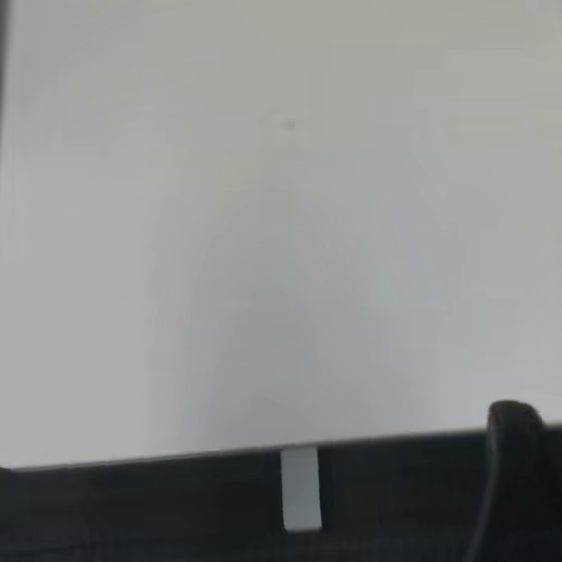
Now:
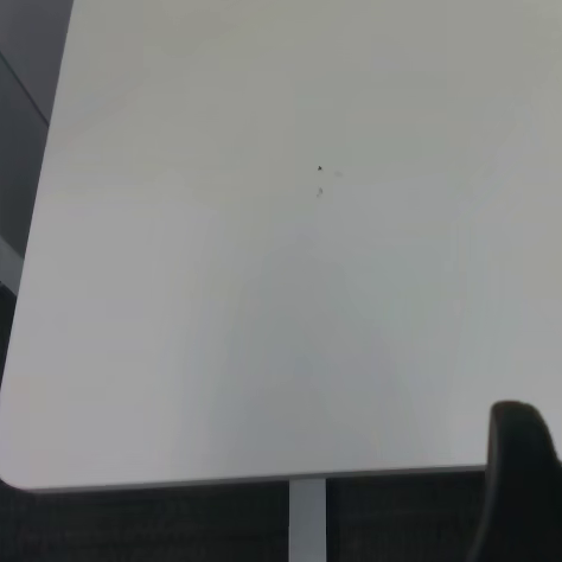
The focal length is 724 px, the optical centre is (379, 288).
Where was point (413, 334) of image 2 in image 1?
[401, 300]
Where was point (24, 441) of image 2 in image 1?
[11, 422]
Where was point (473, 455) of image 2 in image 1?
[465, 420]
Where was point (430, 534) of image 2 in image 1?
[424, 479]
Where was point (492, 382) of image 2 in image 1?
[482, 346]
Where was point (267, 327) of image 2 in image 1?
[252, 298]
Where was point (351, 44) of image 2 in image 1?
out of view
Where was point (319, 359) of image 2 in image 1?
[307, 329]
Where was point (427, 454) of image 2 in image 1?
[419, 421]
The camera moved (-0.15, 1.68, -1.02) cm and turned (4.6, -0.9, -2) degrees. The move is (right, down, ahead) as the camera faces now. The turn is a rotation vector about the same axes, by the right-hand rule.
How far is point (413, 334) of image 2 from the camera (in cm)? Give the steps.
Match in image 1: (401, 300)
Lens distortion: small
Corrected for the turn = (401, 300) rotated by (-4.6, 0.9, 2) degrees = (411, 359)
Shift in y = 359 - 334 = 25 px
Pixels from centre = 359 - 288 = 71 px
Depth = (focal length * move down - pixels from centre * move ahead) / shift = (724 * 1.68 - 71 * (-1.02)) / 25 = (1216.32 - (-72.42)) / 25 = 1288.74 / 25 = 51.5 cm
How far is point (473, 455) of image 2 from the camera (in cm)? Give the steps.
Match in image 1: (465, 420)
Lens distortion: small
Corrected for the turn = (465, 420) rotated by (-4.6, 0.9, 2) degrees = (472, 485)
Shift in y = 485 - 455 = 30 px
Pixels from centre = 485 - 288 = 197 px
Depth = (focal length * move down - pixels from centre * move ahead) / shift = (724 * 1.68 - 197 * (-1.02)) / 30 = (1216.32 - (-200.94)) / 30 = 1417.26 / 30 = 47.2 cm
